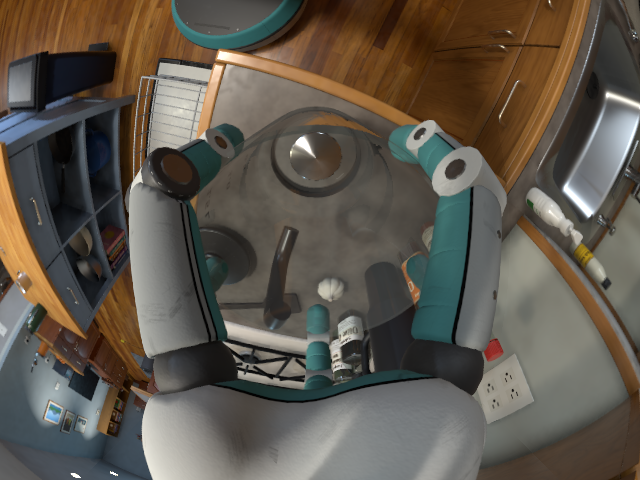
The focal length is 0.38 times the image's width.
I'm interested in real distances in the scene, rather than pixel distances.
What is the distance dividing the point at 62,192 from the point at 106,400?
5522 mm

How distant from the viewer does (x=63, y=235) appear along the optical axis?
0.728 meters

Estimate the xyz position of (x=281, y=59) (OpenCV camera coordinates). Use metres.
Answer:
(-0.185, -0.869, 0.928)

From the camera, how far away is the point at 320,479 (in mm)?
22

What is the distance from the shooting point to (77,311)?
833mm

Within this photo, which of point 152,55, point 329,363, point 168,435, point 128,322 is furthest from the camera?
point 128,322

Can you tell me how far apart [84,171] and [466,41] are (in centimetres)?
177.8

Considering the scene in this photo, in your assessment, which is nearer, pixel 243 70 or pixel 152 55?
pixel 243 70

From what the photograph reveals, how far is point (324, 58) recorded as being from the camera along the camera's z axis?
3.056 ft

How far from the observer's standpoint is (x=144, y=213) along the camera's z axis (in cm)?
4.5

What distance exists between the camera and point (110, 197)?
1061mm

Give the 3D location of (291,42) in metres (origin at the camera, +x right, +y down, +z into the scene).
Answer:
(-0.136, -0.939, 0.876)

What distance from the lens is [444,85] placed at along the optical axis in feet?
2.271

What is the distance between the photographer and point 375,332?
1.212ft

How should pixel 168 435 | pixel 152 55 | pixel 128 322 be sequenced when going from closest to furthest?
pixel 168 435 < pixel 152 55 < pixel 128 322

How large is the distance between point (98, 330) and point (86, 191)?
3.269 m

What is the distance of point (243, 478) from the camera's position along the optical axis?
2.3 centimetres

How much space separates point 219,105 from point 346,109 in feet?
0.610

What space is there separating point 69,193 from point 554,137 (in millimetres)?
1977

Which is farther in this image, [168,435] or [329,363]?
[329,363]

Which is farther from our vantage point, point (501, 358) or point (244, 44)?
point (244, 44)

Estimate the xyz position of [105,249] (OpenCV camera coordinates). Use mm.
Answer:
(-1393, 62, 1133)

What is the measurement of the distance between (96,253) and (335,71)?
5.810ft
